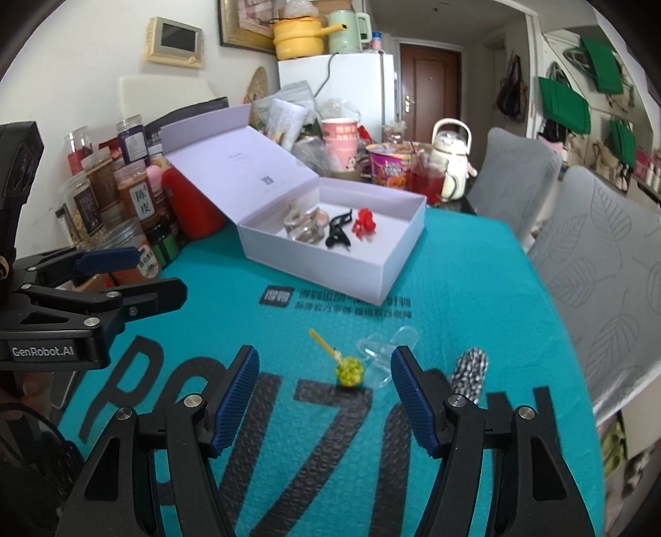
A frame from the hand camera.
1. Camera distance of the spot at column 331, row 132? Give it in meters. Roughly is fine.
0.51m
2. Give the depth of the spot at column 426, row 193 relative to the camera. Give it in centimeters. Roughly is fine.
49cm
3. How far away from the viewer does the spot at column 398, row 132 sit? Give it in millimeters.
754mm
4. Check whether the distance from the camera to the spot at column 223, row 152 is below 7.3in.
No
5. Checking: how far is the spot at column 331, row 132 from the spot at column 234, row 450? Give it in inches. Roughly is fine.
23in
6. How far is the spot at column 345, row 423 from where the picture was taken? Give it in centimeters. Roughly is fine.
19cm
